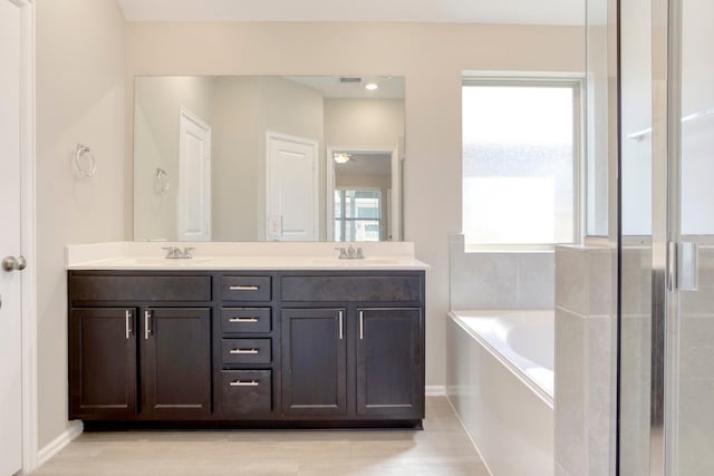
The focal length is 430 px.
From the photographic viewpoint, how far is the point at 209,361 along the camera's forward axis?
7.34 feet

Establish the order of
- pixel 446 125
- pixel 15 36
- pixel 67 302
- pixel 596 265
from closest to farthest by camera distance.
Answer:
pixel 596 265 → pixel 15 36 → pixel 67 302 → pixel 446 125

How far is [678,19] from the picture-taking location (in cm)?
89

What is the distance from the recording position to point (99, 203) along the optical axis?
251cm

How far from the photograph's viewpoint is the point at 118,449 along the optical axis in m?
2.13

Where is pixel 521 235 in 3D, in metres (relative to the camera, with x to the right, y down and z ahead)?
(1.15, -0.02, 3.03)

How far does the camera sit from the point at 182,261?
8.34ft

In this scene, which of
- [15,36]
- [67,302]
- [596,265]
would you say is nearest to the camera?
[596,265]

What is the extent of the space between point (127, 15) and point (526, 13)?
2537mm

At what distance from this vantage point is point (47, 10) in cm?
205

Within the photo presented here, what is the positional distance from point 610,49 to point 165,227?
259 cm

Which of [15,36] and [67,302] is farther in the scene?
[67,302]

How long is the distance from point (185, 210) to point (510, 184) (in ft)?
7.26

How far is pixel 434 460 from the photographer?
2002mm

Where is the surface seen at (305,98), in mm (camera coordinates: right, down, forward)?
(-339, -912, 2818)

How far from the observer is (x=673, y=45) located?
892mm

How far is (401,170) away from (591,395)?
6.51ft

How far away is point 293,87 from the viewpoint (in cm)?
281

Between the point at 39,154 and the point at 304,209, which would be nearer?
the point at 39,154

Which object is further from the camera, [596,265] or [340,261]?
[340,261]

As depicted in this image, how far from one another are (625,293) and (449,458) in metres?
1.38

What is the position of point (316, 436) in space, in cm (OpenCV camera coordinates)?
(-21, 104, 225)

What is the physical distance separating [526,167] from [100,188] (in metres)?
2.73
